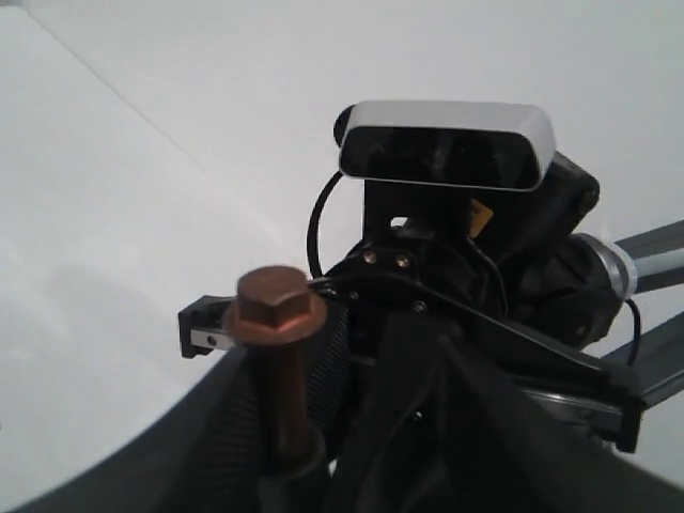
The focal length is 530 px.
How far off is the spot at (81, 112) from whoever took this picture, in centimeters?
About 60.3 centimeters.
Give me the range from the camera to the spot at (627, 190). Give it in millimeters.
The spot at (627, 190) sits about 690 millimeters away.
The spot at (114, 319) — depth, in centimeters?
I'd say 39.8 centimeters.
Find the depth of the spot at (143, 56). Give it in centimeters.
Looks like 67.8 centimeters.
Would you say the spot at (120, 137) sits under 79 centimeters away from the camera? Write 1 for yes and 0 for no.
1
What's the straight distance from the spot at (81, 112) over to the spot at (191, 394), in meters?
Approximately 0.602 meters.
